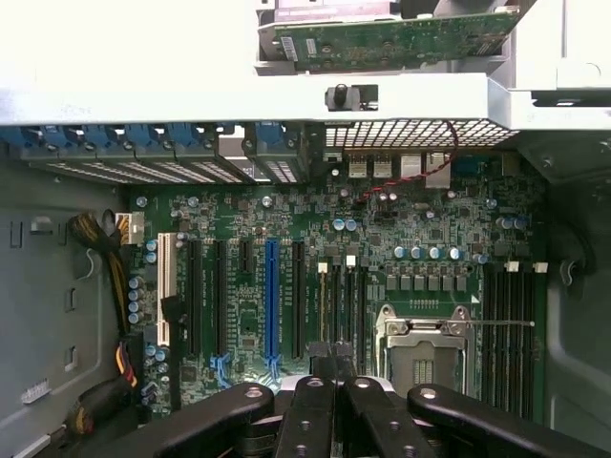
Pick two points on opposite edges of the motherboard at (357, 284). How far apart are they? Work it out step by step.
Real size ≈ 31.7 cm
Endpoints: (130, 282), (544, 286)
Size in the image = √((544 - 130)² + (286 - 282)²) = 414 px
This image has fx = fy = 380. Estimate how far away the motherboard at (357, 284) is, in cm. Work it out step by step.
Depth = focal length × real size / size in the image = 380 × 31.7 / 414 = 29.1 cm
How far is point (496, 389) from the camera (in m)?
0.282
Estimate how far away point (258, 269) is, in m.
0.293
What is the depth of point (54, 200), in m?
0.226
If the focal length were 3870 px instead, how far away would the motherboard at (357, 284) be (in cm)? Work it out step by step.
Depth = focal length × real size / size in the image = 3870 × 31.7 / 414 = 296.3 cm
